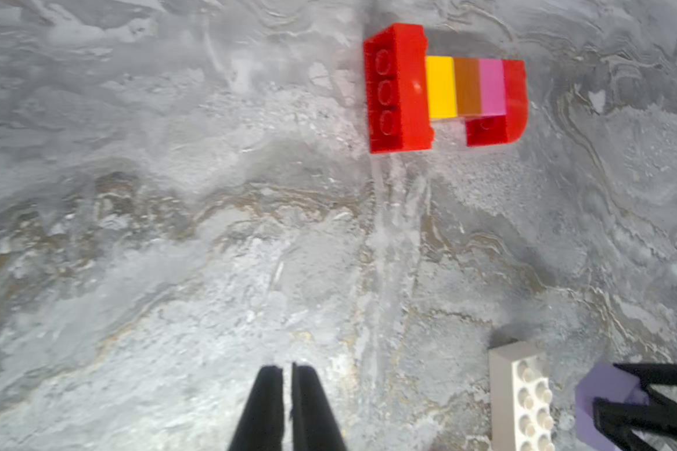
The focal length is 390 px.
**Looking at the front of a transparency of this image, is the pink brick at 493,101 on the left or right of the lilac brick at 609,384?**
Left

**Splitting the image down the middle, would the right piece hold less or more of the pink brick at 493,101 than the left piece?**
More

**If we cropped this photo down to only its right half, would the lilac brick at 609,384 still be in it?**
Yes

